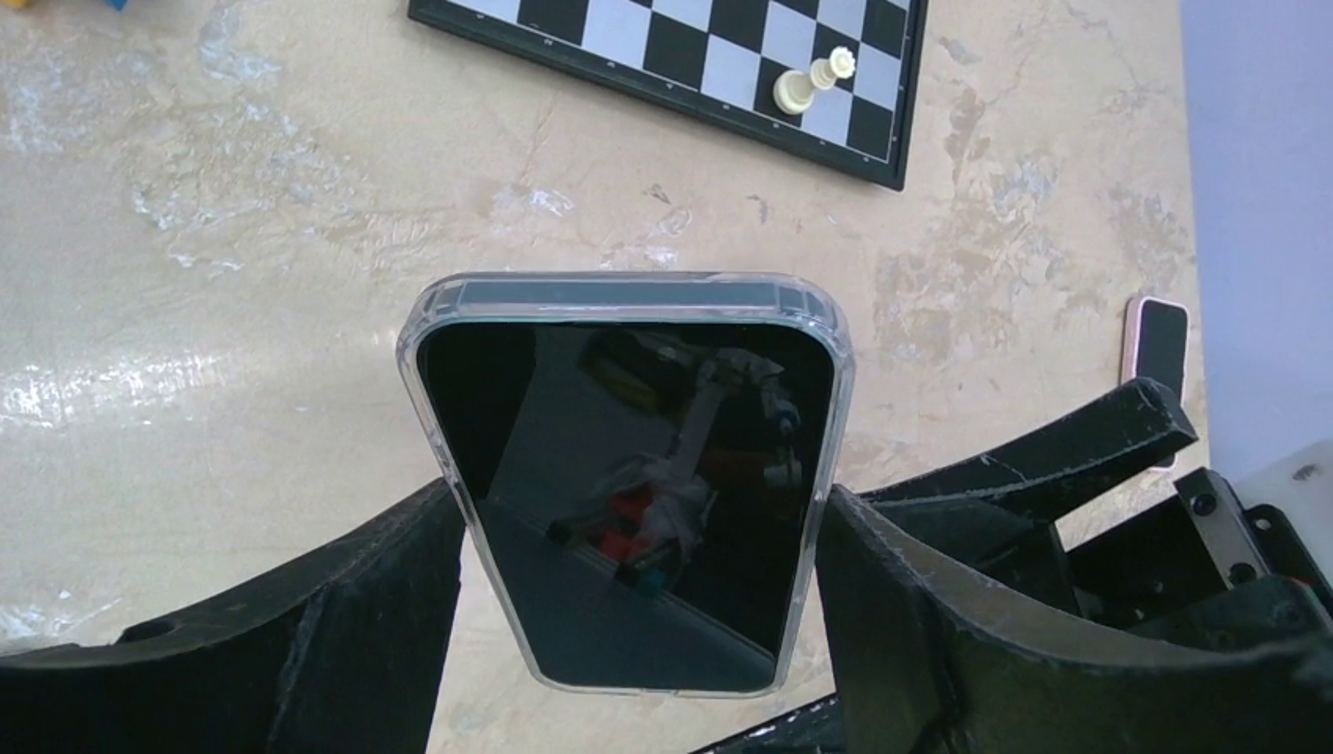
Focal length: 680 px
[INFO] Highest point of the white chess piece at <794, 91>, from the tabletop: 7 centimetres
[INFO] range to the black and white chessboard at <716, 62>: 39 centimetres
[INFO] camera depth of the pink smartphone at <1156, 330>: 59 centimetres
